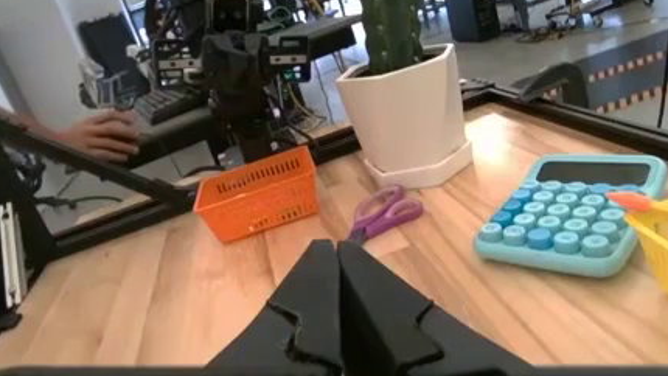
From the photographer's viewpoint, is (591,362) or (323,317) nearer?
(323,317)

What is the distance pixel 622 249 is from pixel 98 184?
0.767 metres

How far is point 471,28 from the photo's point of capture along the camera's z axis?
14.137 ft

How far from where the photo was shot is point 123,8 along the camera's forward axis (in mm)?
4259

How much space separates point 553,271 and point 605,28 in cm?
402.0

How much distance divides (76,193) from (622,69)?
9.825ft

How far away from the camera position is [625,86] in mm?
2694

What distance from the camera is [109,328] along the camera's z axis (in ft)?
1.610

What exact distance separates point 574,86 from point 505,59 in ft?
10.807

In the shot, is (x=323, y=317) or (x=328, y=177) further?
(x=328, y=177)

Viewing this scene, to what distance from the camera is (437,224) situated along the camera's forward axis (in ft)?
1.647

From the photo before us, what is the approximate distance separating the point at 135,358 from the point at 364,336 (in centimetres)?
41.6

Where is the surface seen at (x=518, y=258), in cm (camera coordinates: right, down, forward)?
(14.1, 5.4, 40.2)

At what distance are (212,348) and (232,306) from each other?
0.184 ft

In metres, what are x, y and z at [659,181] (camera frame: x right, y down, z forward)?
(0.267, -0.006, 0.436)

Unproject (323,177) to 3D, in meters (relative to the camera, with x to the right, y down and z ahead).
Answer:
(-0.015, -0.014, 0.697)

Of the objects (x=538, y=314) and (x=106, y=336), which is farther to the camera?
(x=106, y=336)

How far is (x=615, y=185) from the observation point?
0.446 m

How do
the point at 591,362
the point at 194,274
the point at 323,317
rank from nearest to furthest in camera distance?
the point at 323,317, the point at 591,362, the point at 194,274

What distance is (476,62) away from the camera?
3924 mm

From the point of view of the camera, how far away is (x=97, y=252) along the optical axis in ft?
2.240

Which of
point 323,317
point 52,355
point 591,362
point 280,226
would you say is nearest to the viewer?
point 323,317

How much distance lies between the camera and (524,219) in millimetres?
420
